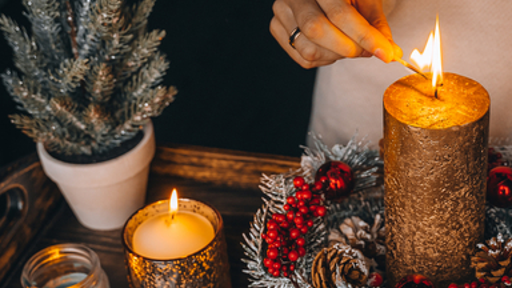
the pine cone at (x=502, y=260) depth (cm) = 54.4
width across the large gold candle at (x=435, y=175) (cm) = 6.6
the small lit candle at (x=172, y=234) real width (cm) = 6.2
